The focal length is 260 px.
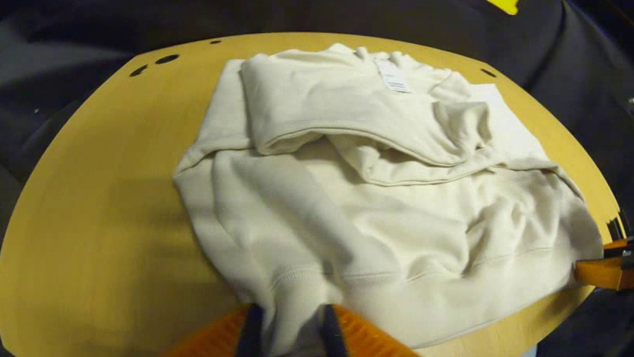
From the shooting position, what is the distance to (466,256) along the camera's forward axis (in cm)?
14.3

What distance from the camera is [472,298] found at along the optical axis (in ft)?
0.394

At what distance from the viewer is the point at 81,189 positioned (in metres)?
0.170

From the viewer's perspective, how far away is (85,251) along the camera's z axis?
0.129 metres

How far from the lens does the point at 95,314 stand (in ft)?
0.317

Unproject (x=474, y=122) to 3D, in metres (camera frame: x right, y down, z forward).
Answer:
(0.161, -0.069, 0.215)

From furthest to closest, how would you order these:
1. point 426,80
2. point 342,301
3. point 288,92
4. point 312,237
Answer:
1. point 426,80
2. point 288,92
3. point 312,237
4. point 342,301

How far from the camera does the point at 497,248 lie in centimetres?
13.9

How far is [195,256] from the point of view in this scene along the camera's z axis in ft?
0.467

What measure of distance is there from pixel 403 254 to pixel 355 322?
0.212 feet

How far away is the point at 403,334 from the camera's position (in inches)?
4.15

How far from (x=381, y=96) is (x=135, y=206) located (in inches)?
10.96

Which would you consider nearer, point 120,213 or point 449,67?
point 120,213

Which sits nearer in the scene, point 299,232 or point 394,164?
point 299,232

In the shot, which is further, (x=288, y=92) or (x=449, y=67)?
(x=449, y=67)

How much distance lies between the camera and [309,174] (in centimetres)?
18.7

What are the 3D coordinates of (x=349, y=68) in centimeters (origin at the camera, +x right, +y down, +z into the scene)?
(5.1, -18.8, 34.4)

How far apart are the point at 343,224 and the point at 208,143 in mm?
137

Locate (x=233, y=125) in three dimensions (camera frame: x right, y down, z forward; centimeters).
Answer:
(-7.6, -5.7, 22.2)

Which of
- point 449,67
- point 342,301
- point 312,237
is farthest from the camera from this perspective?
point 449,67

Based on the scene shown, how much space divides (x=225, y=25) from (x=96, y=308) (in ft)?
2.059

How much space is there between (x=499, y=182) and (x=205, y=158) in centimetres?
27.0

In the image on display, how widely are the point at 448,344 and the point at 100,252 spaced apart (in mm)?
260
